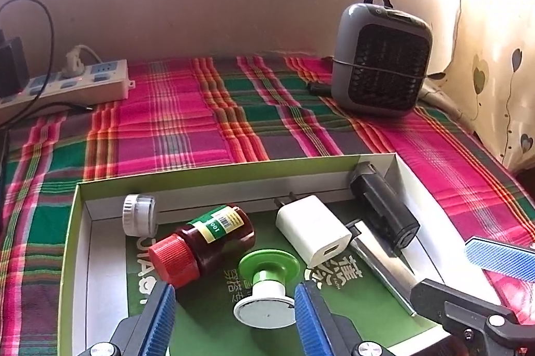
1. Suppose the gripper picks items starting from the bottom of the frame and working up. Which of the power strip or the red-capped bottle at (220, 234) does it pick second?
the power strip
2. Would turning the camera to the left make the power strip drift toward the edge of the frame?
no
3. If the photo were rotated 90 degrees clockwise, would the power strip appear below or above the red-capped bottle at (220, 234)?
above
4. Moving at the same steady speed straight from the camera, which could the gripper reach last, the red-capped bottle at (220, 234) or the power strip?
the power strip
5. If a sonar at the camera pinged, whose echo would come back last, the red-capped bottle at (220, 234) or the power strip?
the power strip
